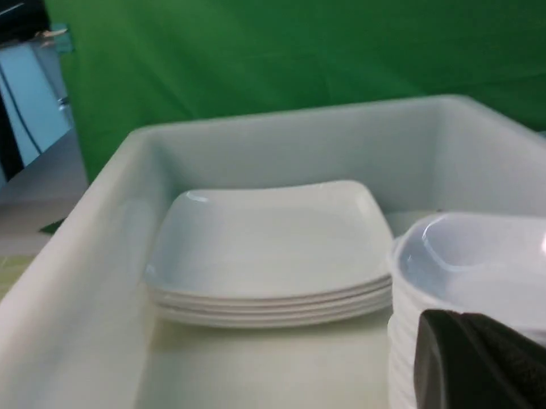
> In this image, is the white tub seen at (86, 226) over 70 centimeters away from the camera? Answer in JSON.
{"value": false}
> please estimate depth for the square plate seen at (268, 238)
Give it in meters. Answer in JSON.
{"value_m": 0.56}
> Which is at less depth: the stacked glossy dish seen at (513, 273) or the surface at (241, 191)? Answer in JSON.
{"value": "stacked glossy dish seen at (513, 273)"}
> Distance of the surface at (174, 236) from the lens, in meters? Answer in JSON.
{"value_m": 0.54}
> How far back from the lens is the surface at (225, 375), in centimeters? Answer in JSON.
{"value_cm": 41}
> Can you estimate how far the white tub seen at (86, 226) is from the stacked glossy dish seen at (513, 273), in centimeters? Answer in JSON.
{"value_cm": 29}
